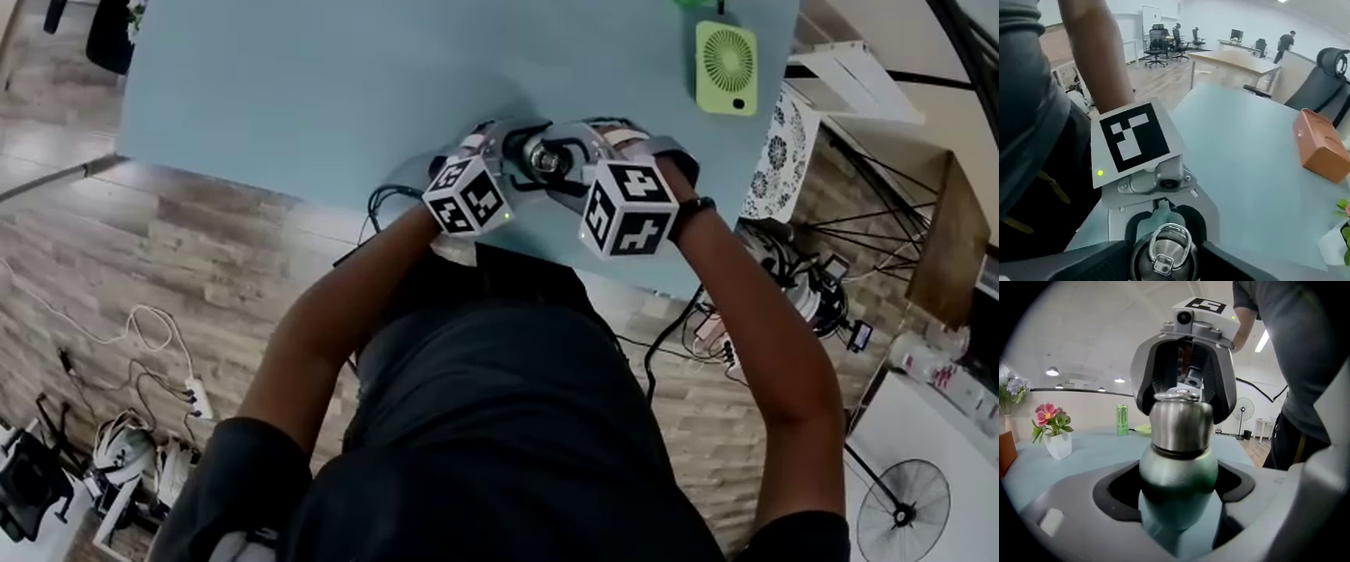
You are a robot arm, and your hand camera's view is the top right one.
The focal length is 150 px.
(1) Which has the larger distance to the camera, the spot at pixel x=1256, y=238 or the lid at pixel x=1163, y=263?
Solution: The spot at pixel x=1256, y=238 is farther.
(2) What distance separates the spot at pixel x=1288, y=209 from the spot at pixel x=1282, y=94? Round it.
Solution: Straight line: 183cm.
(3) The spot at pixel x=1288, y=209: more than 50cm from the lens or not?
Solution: no
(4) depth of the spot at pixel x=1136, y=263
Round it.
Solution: The depth is 8cm.
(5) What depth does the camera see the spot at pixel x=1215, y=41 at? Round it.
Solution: Close to 459cm.
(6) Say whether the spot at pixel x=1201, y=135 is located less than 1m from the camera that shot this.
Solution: yes
